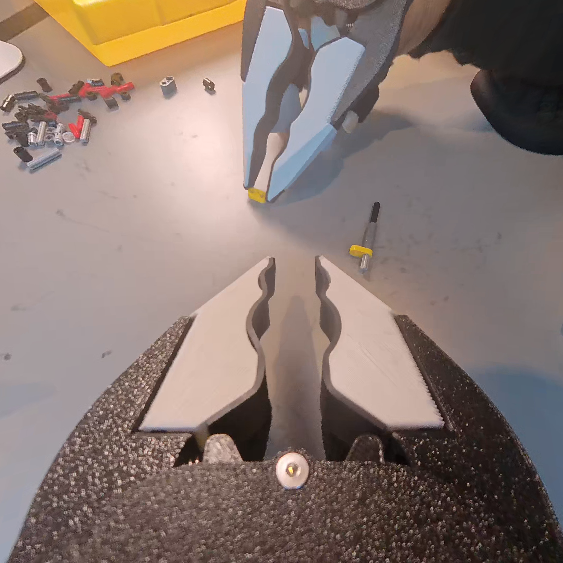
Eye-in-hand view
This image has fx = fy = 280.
Looking at this photo, is point column 300, row 416 farther from the camera than point column 193, row 409? Answer yes or no. yes
Which is closest to the camera between point column 282, row 166 and point column 66, row 177? point column 282, row 166
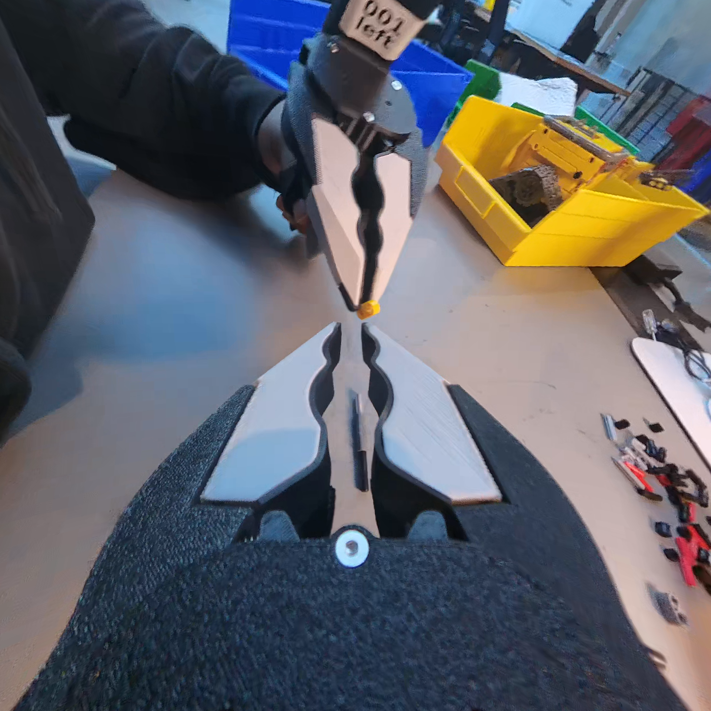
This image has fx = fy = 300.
Looking at this photo, is point column 524, row 509 farther from the camera than point column 501, row 254? Answer yes or no. no
Which is closest to the camera between point column 621, row 297 and point column 667, row 142? point column 621, row 297
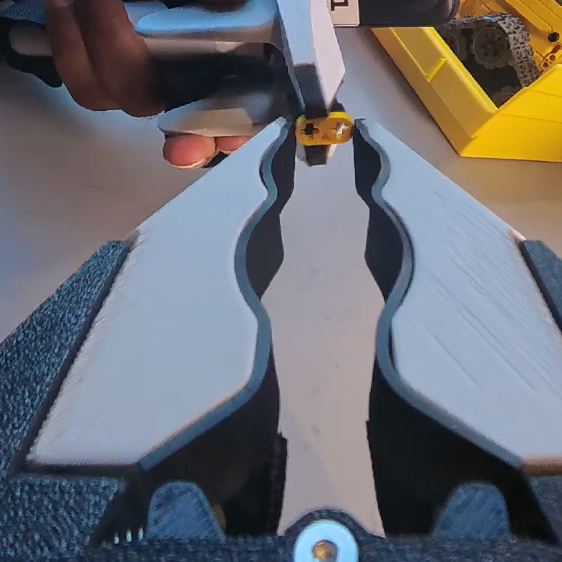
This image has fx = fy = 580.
Looking at this photo, is point column 453, row 76 farther from the camera than point column 229, row 376? Answer yes or no. yes
Which is closest to the camera between point column 57, row 134 and point column 485, row 312? point column 485, row 312
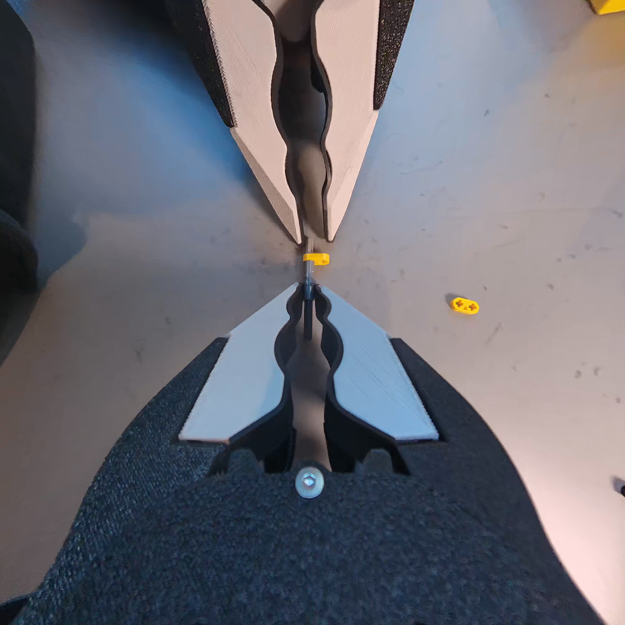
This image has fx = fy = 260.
Looking at this photo, is point column 88, row 441 farther from the camera than point column 317, row 38? Answer yes or no. yes
Which is closest to the camera between point column 114, row 20 and point column 62, row 379? point column 62, row 379
